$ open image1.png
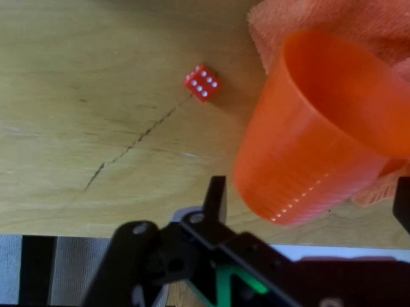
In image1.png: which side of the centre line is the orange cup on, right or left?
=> right
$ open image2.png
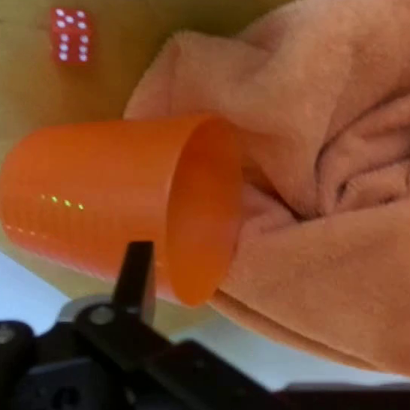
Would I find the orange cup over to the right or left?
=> left
